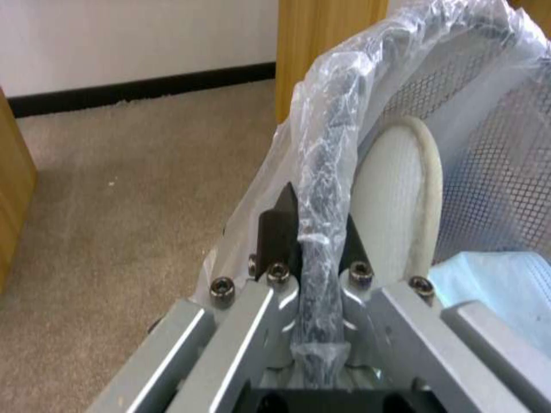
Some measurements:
Find the distance between the surface at (440, 66) and the camera.
Answer: Roughly 6 inches.
What's the camera's distance to the surface at (97, 300)?
Answer: Roughly 18 inches.
How far away does the surface at (124, 284) sit from the point where this was shot?
Answer: Roughly 19 inches.
farther from camera: the surface at (534, 250) or the surface at (139, 206)?
Answer: The surface at (139, 206).
Depth reading at the surface at (249, 75)?
Answer: Roughly 39 inches.
For this image, determine the depth of the surface at (185, 54).
Answer: Roughly 36 inches.
